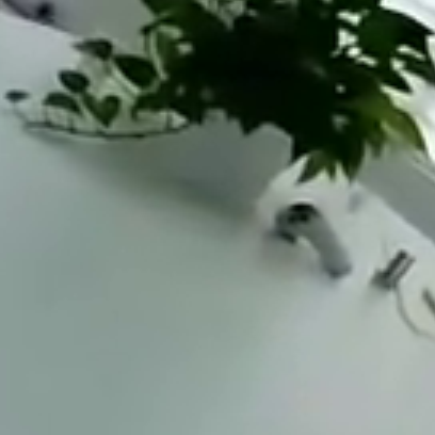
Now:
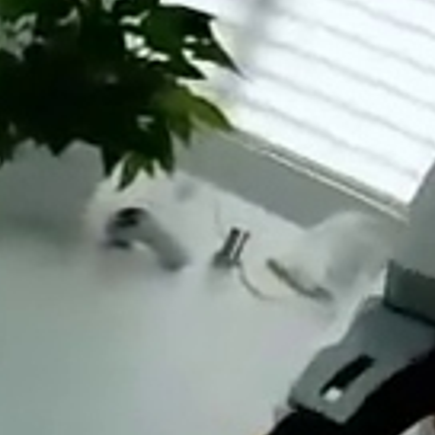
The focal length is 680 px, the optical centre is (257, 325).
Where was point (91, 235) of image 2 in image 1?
[259, 220]
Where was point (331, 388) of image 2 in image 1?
moved
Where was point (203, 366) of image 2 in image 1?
[344, 383]
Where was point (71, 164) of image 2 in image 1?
[257, 145]
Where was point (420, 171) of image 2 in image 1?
out of view
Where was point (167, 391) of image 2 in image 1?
[305, 401]
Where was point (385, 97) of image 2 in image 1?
out of view
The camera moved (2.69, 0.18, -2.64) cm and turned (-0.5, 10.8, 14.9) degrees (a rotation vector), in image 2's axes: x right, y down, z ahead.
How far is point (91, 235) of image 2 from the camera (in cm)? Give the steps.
In image 1: (259, 220)
Lens distortion: too large to triangulate
Depth: about 94.1 cm
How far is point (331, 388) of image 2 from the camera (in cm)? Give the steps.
In image 1: it moved, so can't triangulate
Depth: about 21.4 cm
